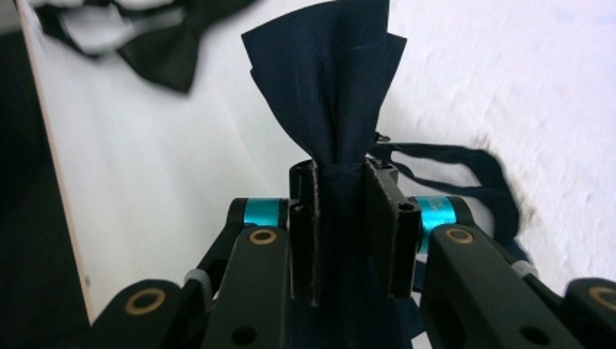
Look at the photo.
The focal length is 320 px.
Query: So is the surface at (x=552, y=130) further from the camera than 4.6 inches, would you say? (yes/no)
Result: Yes
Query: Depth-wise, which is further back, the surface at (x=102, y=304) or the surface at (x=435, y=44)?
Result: surface at (x=435, y=44)
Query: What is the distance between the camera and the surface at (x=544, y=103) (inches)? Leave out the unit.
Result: 6.6
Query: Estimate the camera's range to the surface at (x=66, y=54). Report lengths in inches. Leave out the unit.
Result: 8.4
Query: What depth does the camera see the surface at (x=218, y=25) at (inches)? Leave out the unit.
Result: 8.1
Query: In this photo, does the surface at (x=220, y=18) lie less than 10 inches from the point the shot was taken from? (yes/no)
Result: Yes
